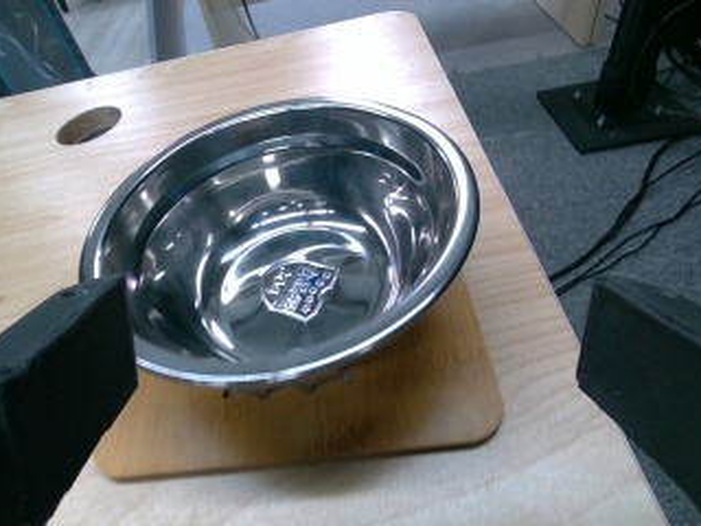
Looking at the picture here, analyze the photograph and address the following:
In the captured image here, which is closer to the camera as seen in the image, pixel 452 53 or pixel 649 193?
pixel 649 193

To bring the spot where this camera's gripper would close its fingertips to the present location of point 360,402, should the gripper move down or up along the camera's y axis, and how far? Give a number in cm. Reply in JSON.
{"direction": "down", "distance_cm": 4.0}

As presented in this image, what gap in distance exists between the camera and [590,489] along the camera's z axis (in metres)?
0.138

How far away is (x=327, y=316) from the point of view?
7.29 inches

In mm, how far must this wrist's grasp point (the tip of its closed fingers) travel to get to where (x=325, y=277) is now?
87

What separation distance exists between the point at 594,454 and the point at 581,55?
171.8 centimetres

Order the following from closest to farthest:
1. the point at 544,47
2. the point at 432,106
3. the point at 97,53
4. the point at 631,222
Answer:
the point at 432,106 < the point at 631,222 < the point at 544,47 < the point at 97,53

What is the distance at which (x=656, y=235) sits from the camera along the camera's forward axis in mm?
1049

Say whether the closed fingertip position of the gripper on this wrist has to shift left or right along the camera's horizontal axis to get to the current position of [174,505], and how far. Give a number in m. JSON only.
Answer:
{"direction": "left", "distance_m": 0.057}

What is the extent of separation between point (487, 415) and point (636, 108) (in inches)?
55.76

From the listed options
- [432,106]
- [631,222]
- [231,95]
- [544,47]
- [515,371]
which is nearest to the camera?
[515,371]

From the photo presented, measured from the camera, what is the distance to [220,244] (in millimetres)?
210

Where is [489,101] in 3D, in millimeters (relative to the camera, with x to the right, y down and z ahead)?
(414, -484, 1460)

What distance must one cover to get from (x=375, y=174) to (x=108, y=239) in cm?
11.0

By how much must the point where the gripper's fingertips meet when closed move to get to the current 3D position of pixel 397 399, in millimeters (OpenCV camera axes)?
(15, 39, 47)

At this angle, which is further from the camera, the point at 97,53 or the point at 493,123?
the point at 97,53

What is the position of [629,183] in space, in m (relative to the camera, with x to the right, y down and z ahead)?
(0.653, -0.188, 1.163)

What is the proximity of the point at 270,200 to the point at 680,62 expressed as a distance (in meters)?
1.598

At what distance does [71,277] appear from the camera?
0.228 metres

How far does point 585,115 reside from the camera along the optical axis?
52.49 inches

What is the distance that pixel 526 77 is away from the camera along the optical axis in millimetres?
1522

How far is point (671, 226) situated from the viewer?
1.058 meters

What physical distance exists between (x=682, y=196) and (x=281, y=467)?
1.244 meters

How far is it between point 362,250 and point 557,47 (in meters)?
1.724

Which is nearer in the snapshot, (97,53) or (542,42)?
(542,42)

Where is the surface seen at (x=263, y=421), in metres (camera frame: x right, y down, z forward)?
(-0.030, 0.054, 0.160)

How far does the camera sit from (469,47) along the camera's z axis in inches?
66.80
